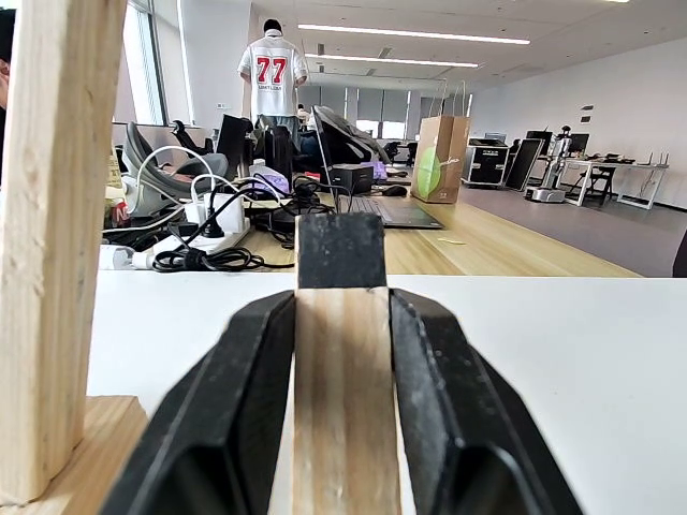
- closer one? the held crossbar @ (342,377) / point (578,398)
= held crossbar @ (342,377)
- Next: point (60,397) or point (427,178), which is closer to the camera?
= point (60,397)
- Estimate the distance from the camera to point (228,245). Give it in millimeters. Number only.
= 527
- Okay, point (390,299) versus point (82,357): which one's closer to the camera?
= point (390,299)
- How far back from the lens is point (352,445)? Give it in millimeters. Number only.
= 88
- Calculate the distance from point (60,397) to the held crossbar @ (342,377). Give it in millimeters. Number only.
= 136
- How long would a straight line from point (82,357) to point (578,398) be? Give it in millimeters. Number only.
= 325
